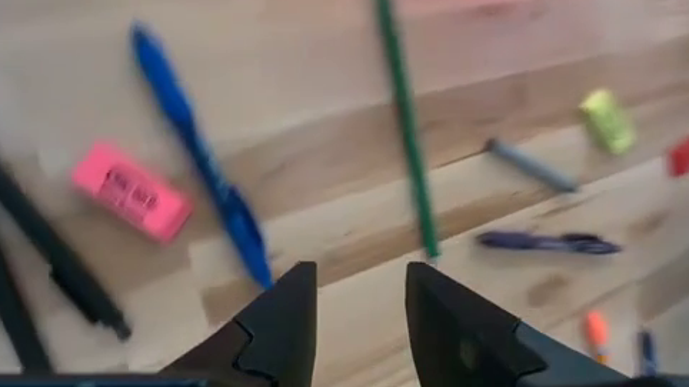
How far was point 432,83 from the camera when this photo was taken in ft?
0.90

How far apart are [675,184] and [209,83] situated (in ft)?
1.26

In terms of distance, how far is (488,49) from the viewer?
0.29 metres

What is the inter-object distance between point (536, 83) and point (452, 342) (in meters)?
0.28

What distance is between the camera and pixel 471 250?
29.8 centimetres

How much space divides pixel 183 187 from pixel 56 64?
0.07 metres

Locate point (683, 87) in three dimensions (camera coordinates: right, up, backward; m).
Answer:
(0.276, 0.086, -0.387)

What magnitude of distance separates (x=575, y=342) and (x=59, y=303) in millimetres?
344

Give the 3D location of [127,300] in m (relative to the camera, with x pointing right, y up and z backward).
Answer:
(-0.100, -0.050, -0.208)

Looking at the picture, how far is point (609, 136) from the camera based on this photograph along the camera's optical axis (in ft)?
1.12

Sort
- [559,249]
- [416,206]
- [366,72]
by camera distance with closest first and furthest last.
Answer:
[366,72], [416,206], [559,249]

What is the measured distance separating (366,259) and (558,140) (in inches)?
6.53

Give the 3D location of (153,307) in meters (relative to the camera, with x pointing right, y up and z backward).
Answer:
(-0.090, -0.054, -0.213)

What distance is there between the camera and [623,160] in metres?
0.36

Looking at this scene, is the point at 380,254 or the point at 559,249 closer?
the point at 380,254

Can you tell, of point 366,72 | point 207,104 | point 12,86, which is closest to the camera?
point 12,86

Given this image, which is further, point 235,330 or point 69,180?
point 69,180

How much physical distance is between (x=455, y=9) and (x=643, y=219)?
0.786 ft

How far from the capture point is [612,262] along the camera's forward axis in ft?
1.20

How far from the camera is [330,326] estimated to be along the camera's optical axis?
10.09 inches

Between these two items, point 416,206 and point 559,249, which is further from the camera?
point 559,249

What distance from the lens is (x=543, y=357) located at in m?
0.06

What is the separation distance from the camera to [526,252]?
32.0 cm
